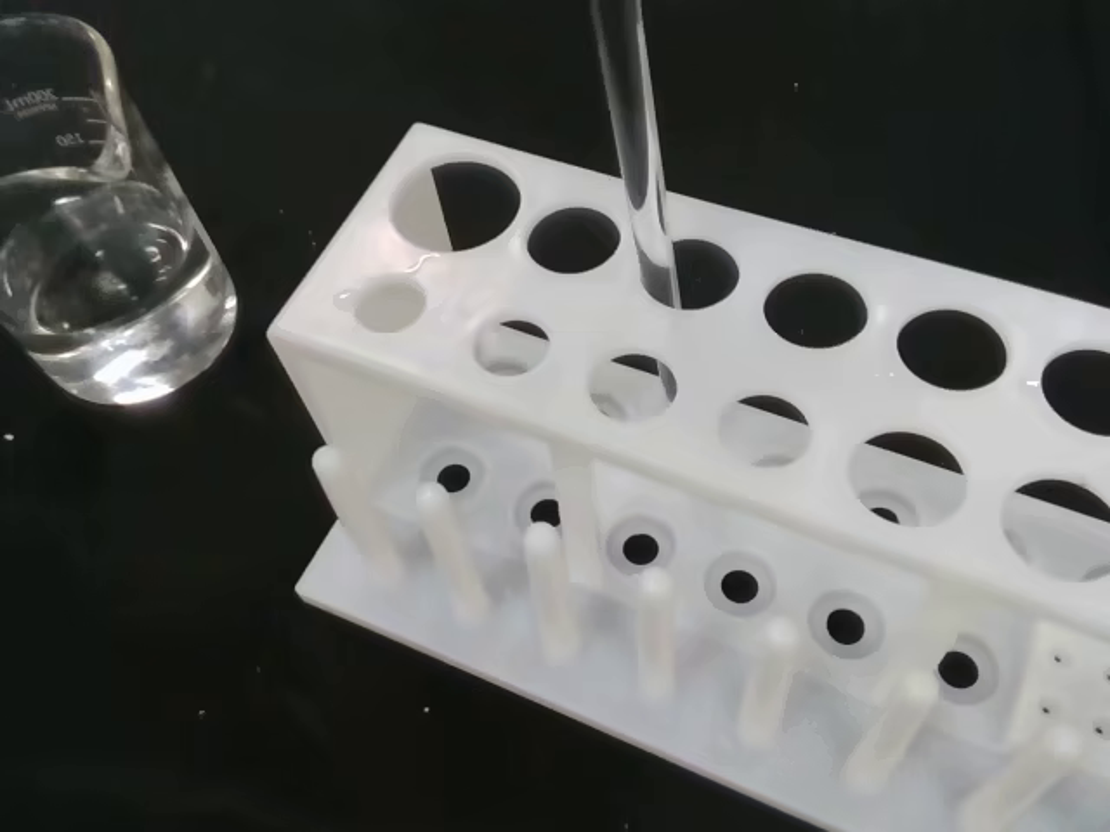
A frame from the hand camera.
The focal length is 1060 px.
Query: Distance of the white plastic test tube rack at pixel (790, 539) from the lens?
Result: 28.6 cm
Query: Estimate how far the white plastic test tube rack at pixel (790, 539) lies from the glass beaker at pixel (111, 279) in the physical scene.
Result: 20.2 cm
